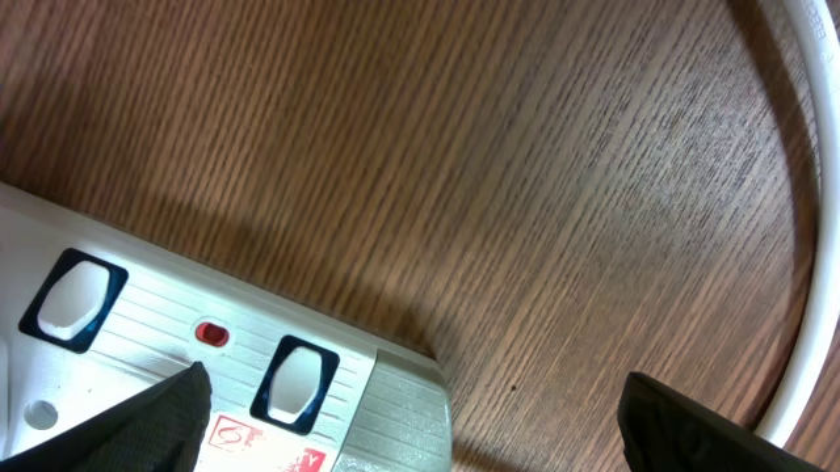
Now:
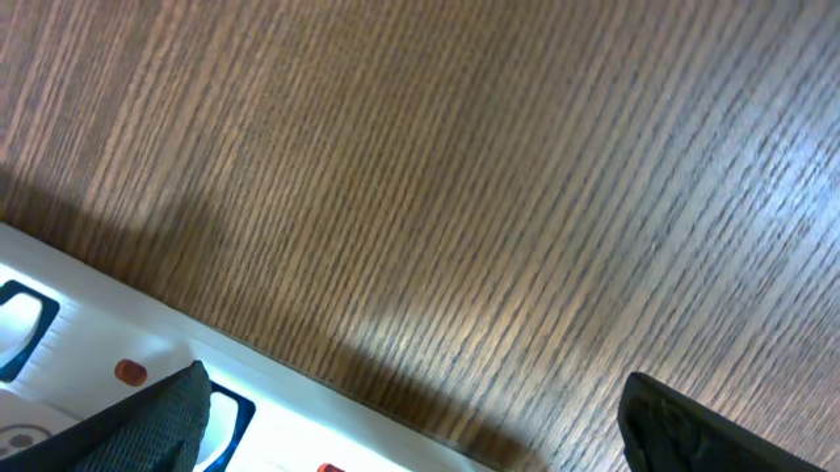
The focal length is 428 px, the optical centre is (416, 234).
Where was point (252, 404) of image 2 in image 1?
[125, 271]
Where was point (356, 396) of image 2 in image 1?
[239, 274]
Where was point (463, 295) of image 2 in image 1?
[340, 171]
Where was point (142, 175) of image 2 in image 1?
out of view
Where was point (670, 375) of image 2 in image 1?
[524, 238]
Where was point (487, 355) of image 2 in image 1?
[365, 228]
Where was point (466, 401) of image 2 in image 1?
[347, 274]
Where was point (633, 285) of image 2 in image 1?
[491, 157]
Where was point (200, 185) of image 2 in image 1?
[57, 63]
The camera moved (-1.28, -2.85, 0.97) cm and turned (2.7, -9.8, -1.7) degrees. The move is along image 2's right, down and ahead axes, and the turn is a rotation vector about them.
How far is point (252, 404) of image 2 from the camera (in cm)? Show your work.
In image 1: (125, 271)
Lens distortion: small
Corrected for the turn = (125, 271) rotated by (-2.7, 9.8, 1.7) degrees = (220, 280)
Disparity in y = 280 − 404 = -124 px
Pixels from centre = 280 − 234 = 46 px
Depth = (focal length × move down − pixels from centre × move ahead) ÷ disparity = (428 × (-2.85) − 46 × 0.97) ÷ (-124) = (-1219.8 − 44.62) ÷ (-124) = -1264.42 ÷ (-124) = 10.2 cm
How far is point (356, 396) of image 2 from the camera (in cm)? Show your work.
In image 1: (239, 274)
Lens distortion: small
Corrected for the turn = (239, 274) rotated by (-2.7, 9.8, 1.7) degrees = (318, 288)
Disparity in y = 288 − 396 = -108 px
Pixels from centre = 288 − 234 = 54 px
Depth = (focal length × move down − pixels from centre × move ahead) ÷ disparity = (428 × (-2.85) − 54 × 0.97) ÷ (-108) = (-1219.8 − 52.38) ÷ (-108) = -1272.18 ÷ (-108) = 11.8 cm
